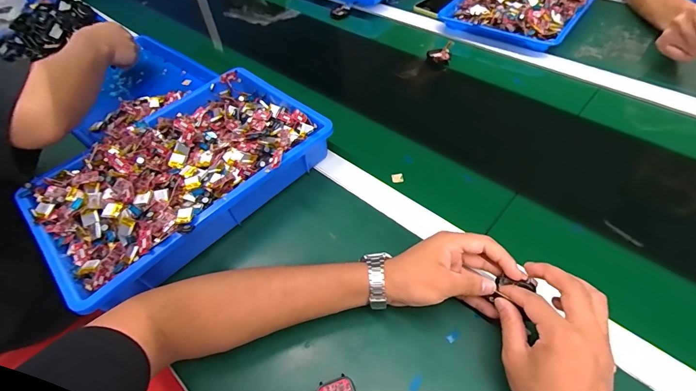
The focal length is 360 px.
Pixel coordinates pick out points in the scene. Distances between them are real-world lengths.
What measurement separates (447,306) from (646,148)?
0.827 meters

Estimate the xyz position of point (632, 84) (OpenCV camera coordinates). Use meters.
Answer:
(0.491, -0.191, 0.619)

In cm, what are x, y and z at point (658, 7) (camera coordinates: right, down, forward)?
(57.8, -35.0, 66.6)

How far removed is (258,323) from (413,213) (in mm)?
352

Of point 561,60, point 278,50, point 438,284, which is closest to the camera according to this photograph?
point 438,284

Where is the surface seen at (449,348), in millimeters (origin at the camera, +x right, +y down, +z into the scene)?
(102, 154, 361)

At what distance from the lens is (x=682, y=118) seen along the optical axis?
2.084ft

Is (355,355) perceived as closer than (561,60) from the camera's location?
Yes

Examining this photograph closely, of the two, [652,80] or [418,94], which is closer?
[652,80]

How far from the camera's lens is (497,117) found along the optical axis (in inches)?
43.33

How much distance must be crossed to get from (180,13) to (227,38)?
0.321 metres

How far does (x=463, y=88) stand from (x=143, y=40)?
0.859 meters

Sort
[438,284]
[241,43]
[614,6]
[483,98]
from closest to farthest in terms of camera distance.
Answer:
1. [438,284]
2. [614,6]
3. [483,98]
4. [241,43]

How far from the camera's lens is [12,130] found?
0.418 m

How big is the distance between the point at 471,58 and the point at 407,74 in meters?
0.428

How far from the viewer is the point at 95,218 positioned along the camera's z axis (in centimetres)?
42.7

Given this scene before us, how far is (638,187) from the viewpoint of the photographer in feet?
2.906

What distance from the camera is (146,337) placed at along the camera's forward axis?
326 millimetres

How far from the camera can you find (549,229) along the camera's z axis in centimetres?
57.1

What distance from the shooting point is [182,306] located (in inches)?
13.47

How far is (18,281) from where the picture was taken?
618mm

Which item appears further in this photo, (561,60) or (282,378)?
(561,60)
